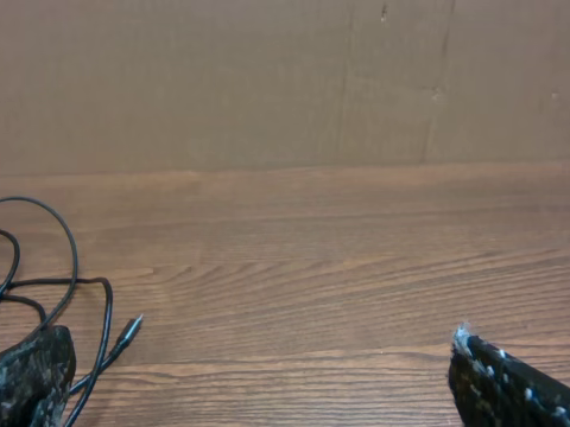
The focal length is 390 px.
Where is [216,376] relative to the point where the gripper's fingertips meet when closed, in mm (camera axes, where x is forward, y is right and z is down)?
(190, -46, 88)

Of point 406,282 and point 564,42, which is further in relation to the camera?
point 564,42

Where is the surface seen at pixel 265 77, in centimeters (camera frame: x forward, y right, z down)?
(56.4, -2.9, -19.9)

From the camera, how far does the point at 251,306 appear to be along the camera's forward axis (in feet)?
1.150

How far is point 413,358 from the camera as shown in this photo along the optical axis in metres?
0.304

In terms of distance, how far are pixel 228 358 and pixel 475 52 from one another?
0.560 metres

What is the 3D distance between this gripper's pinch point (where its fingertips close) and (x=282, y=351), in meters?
0.225

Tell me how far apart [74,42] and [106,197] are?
0.707 feet

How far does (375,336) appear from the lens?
32.3cm

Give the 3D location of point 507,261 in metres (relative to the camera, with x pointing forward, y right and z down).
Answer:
(0.417, 0.236, 0.051)

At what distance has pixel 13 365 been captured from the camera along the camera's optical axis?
7.0 centimetres

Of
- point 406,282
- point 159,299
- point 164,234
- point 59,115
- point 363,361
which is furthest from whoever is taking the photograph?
point 59,115

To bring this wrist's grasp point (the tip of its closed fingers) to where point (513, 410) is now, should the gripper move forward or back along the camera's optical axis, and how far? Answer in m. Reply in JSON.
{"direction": "back", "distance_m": 0.021}

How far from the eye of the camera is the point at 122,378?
280mm

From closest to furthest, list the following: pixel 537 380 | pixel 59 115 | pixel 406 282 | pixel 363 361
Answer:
pixel 537 380 → pixel 363 361 → pixel 406 282 → pixel 59 115

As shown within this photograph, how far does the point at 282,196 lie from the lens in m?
0.541

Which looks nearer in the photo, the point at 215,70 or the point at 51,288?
the point at 51,288

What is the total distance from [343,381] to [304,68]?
43.7 centimetres

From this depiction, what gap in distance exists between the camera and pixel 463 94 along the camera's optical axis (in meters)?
0.611

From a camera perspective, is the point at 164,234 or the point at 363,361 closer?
the point at 363,361

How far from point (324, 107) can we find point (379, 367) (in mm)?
409

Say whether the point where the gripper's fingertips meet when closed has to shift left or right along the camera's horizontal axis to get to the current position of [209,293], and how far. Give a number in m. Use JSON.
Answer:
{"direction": "left", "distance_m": 0.067}

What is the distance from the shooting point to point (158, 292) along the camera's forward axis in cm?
36.3

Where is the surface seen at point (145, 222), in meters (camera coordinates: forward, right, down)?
(0.474, -0.174, 0.011)

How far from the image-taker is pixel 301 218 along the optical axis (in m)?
0.486

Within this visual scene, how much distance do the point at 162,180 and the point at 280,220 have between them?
8.34 inches

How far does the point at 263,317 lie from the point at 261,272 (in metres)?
0.063
